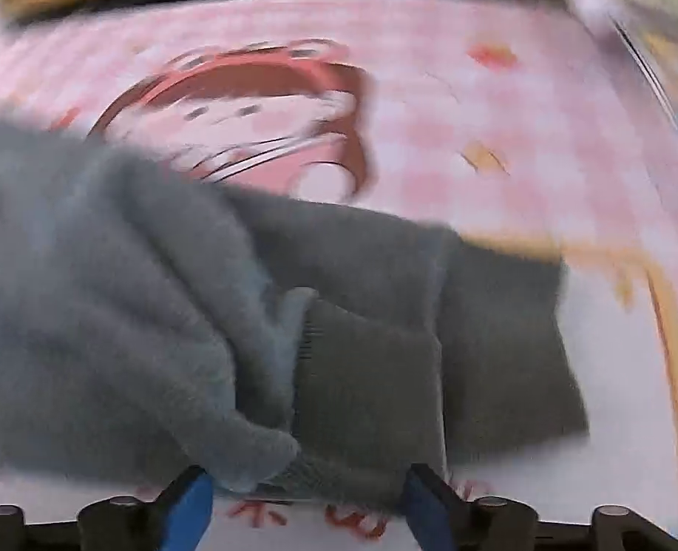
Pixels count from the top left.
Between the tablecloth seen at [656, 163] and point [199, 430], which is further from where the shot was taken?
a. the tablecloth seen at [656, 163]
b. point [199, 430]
a.
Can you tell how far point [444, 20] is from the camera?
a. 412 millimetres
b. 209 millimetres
a.
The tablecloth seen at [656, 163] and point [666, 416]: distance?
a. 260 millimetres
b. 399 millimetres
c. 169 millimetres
c.
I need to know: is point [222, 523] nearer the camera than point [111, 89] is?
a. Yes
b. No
a.
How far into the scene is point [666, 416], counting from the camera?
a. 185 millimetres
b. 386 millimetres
a.
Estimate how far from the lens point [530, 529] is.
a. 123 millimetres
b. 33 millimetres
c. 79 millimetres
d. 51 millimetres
c.
